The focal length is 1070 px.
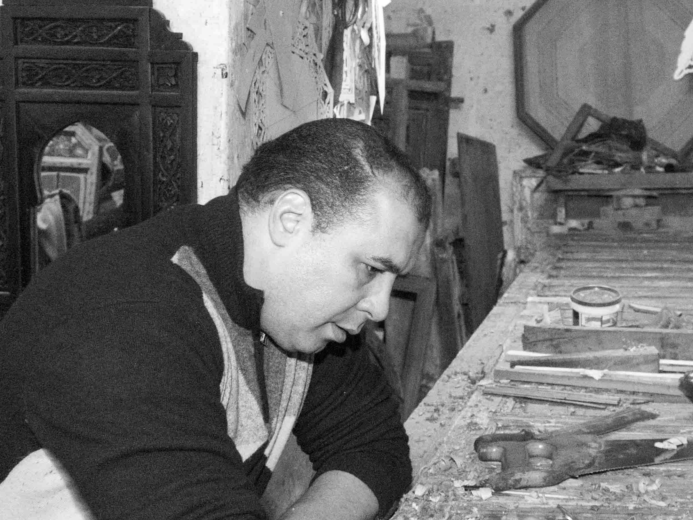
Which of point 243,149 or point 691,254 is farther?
point 691,254

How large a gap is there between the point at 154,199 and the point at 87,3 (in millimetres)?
552

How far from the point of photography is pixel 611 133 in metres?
7.55

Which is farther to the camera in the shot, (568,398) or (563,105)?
(563,105)

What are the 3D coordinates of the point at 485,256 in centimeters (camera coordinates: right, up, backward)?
(104, 3, -800)

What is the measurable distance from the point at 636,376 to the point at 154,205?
5.20ft

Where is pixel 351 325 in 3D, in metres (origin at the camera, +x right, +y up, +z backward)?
(0.01, -0.11, -1.92)

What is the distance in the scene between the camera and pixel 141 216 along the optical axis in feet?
9.84

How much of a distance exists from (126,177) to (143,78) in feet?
0.89

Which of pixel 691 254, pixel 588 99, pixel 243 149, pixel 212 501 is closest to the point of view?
pixel 212 501

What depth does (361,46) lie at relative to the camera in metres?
3.74

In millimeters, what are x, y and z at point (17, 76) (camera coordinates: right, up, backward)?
(-886, 507, -3071)

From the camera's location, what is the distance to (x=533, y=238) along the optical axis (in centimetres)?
736

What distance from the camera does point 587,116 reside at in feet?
26.0

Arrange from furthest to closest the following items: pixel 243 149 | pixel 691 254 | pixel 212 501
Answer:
1. pixel 691 254
2. pixel 243 149
3. pixel 212 501

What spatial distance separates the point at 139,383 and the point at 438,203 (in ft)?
19.7

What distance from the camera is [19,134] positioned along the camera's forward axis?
3096 millimetres

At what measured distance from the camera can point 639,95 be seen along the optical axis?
8030 millimetres

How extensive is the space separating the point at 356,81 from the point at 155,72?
38.1 inches

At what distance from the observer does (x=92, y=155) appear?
313 cm

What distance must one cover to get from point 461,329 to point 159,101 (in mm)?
4531

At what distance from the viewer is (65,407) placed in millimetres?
1549

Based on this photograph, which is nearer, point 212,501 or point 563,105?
point 212,501
